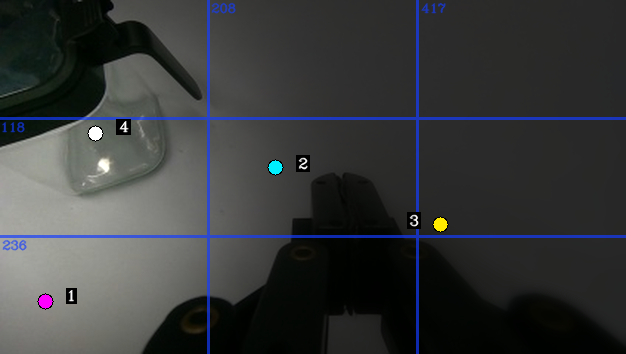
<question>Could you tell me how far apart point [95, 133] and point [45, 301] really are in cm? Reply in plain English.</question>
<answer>Taking depth into account, point [95, 133] and point [45, 301] are 11.0 cm apart.</answer>
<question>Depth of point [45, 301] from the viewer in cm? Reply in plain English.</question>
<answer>Point [45, 301] is at a depth of 18.3 cm.</answer>
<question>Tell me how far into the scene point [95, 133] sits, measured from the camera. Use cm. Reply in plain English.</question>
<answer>Point [95, 133] sits 22.4 cm from the camera.</answer>
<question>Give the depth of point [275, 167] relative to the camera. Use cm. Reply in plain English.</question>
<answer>The range from the camera to point [275, 167] is 20.7 cm.</answer>
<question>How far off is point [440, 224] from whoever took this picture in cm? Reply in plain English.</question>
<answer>From the viewpoint of this photo, point [440, 224] is 18.6 cm away.</answer>
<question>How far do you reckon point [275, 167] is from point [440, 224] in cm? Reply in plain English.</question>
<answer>The distance separating point [275, 167] and point [440, 224] is roughly 10.6 cm.</answer>
